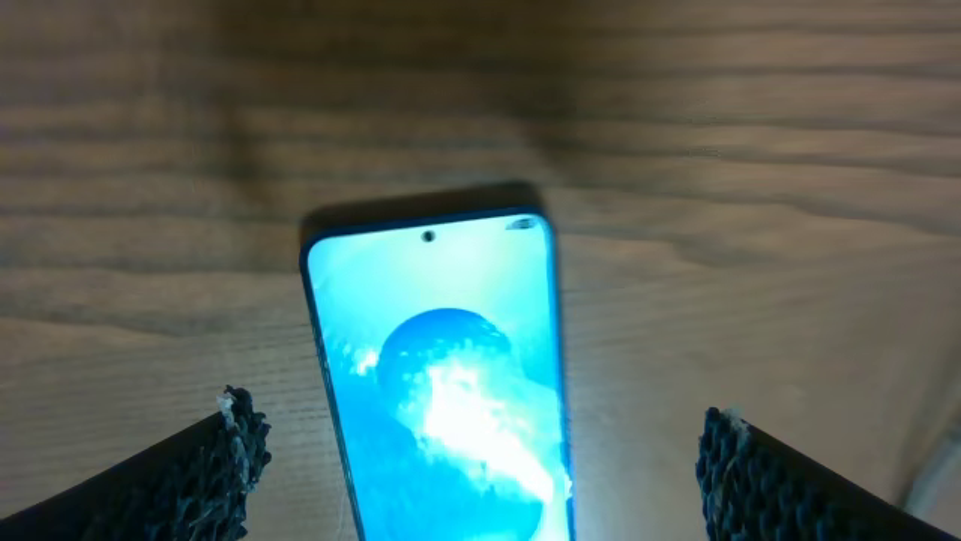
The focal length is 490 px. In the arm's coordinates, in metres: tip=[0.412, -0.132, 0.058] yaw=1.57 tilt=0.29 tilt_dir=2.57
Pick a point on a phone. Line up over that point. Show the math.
Phone: at (431, 287)
Spot straight below the gripper: (452, 343)
Offset right in the picture ~ -0.007 m
Offset up in the picture ~ 0.017 m
Picture right, in the arm's axes = (cos(yaw), sin(yaw)) = (cos(1.57), sin(1.57)) = (0.001, 1.000)
Picture up, in the arm's axes = (-sin(yaw), cos(yaw)) = (-1.000, 0.001)
Move = offset right * picture right + offset up * picture up = -0.007 * (0.001, 1.000) + 0.017 * (-1.000, 0.001) = (-0.017, -0.007) m
Goal = tip + move = (0.412, -0.132) + (-0.017, -0.007) = (0.395, -0.139) m
Length of the move = sqrt((-0.017)**2 + (-0.007)**2) = 0.018 m
Lined up to begin with (within 0.02 m)? 0.018 < 0.02, so yes
